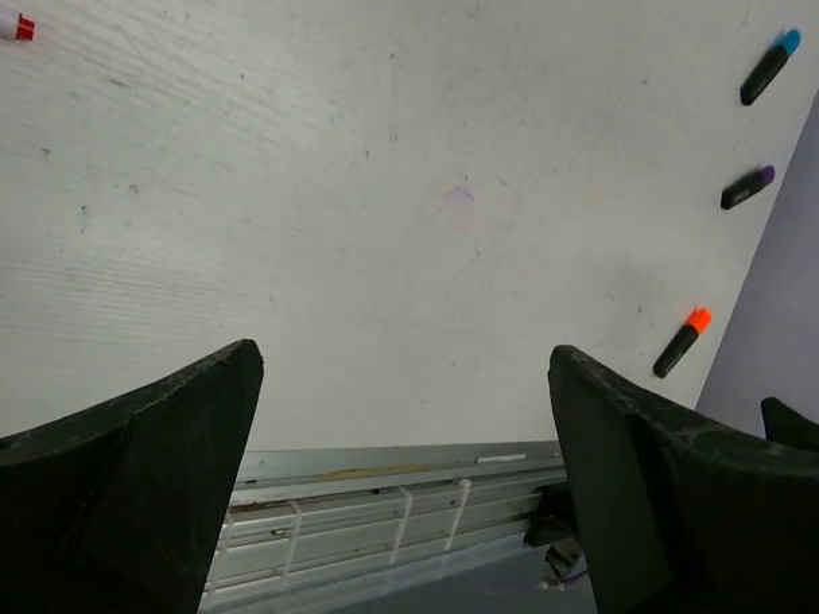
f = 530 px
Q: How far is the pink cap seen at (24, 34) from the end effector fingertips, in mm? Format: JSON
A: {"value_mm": 189}
